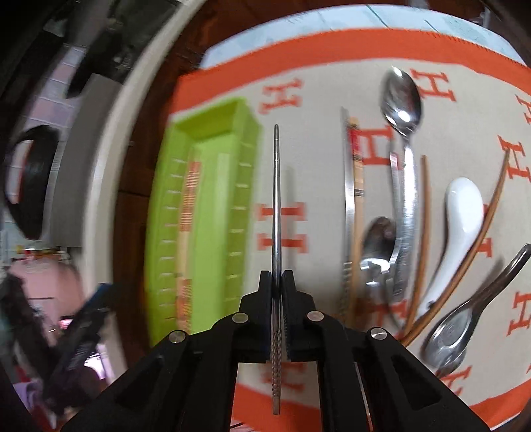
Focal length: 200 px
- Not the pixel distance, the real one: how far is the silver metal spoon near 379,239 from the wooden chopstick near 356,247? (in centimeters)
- 2.0cm
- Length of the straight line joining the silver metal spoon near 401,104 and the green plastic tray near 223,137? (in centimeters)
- 19.3cm
